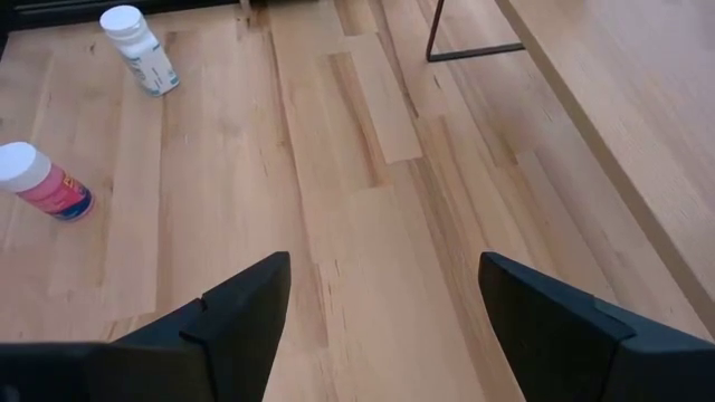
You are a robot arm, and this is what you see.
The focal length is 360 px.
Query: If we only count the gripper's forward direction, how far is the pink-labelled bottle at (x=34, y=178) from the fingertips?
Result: 7.2 in
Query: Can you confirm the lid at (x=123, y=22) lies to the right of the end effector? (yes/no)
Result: no
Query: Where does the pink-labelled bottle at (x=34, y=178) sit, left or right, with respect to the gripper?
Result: left
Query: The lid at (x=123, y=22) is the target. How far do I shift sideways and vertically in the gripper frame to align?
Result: left 9.5 in, up 3.8 in
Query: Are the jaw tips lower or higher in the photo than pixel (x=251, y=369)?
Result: higher
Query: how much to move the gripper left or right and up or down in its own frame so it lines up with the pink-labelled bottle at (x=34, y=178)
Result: left 10.6 in, down 1.1 in
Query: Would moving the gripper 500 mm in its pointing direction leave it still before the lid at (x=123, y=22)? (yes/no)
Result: no
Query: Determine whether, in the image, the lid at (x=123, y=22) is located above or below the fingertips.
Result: above
